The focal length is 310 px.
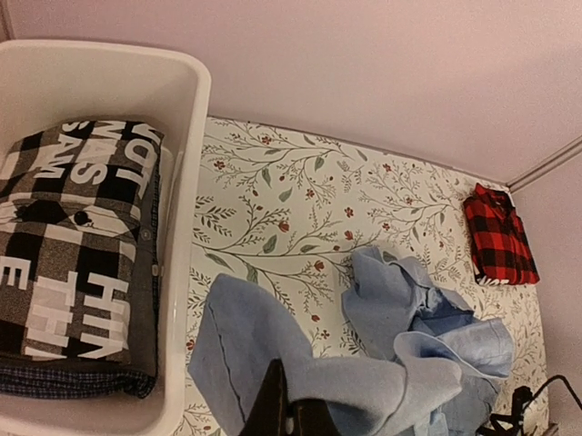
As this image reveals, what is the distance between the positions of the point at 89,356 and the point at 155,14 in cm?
36.3

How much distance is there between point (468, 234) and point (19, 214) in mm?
734

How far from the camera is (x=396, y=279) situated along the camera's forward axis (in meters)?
0.41

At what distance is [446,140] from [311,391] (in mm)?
630

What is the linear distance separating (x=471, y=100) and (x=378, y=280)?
0.36m

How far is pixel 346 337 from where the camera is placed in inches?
15.77

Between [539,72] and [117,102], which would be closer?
[117,102]

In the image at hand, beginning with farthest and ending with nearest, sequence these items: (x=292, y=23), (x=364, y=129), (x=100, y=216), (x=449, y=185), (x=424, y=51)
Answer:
(x=449, y=185) > (x=364, y=129) > (x=424, y=51) > (x=292, y=23) > (x=100, y=216)

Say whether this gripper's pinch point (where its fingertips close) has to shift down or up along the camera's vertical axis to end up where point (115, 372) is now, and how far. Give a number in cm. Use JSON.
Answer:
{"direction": "down", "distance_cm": 8.1}

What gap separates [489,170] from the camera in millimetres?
704

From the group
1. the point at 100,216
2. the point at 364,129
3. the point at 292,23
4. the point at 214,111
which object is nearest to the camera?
the point at 100,216

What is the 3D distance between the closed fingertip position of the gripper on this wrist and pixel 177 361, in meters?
0.12

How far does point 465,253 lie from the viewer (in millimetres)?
558

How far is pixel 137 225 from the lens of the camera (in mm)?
254

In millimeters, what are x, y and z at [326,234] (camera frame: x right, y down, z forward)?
(56, 31, 453)

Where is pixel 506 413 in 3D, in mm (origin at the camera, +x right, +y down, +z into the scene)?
(460, 422, 446)

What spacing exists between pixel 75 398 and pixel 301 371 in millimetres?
231

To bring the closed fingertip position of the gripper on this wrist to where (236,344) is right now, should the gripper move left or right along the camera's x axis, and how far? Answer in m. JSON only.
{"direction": "left", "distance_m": 0.020}

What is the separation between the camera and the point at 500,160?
656 millimetres

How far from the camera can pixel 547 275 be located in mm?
642

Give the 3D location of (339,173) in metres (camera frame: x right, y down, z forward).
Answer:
(0.086, -0.068, 0.512)

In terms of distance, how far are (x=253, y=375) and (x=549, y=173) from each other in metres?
0.96

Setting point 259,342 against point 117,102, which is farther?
point 117,102

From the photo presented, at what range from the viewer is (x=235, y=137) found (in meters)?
0.46

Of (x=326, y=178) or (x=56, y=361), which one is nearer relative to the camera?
(x=56, y=361)

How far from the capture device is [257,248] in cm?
40.7

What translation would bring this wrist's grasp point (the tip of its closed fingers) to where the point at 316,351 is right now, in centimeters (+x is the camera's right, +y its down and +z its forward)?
(3.6, 12.9, 28.3)
